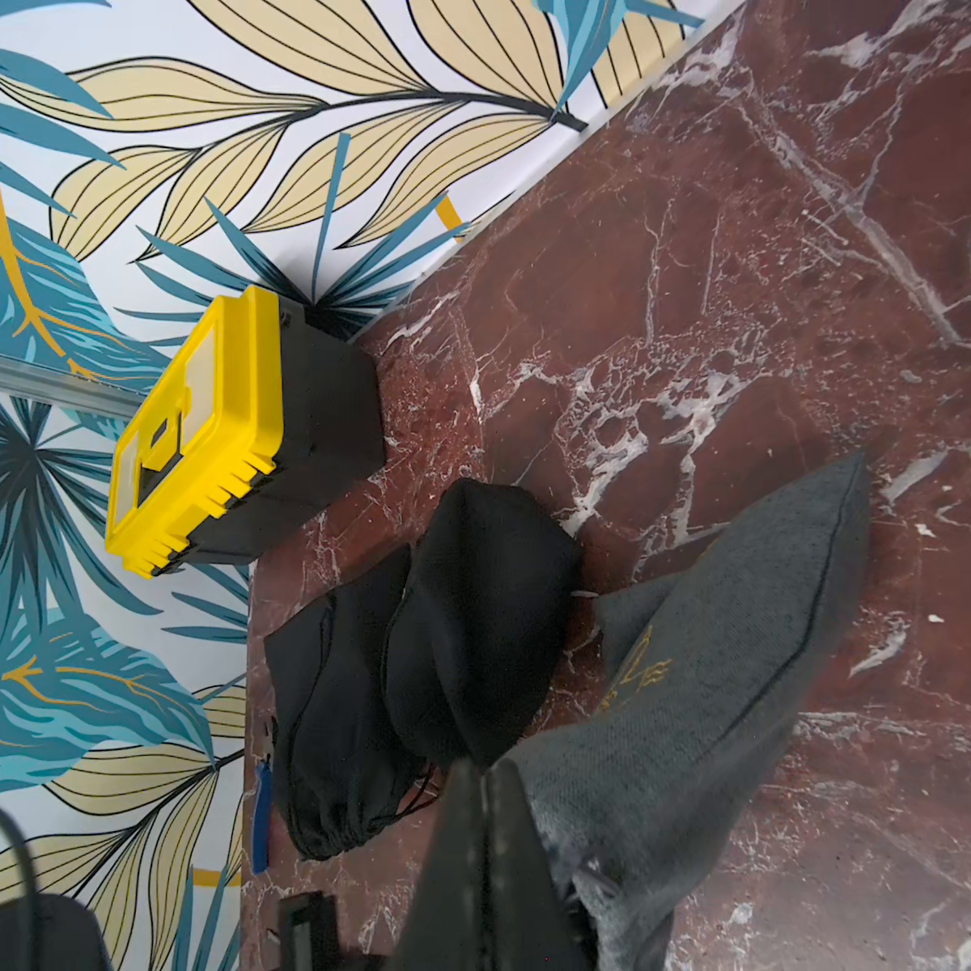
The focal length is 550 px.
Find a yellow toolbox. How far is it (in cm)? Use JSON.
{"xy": [253, 436], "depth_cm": 47.6}
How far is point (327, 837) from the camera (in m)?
0.438
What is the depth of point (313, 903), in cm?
25.2
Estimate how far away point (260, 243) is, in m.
0.583
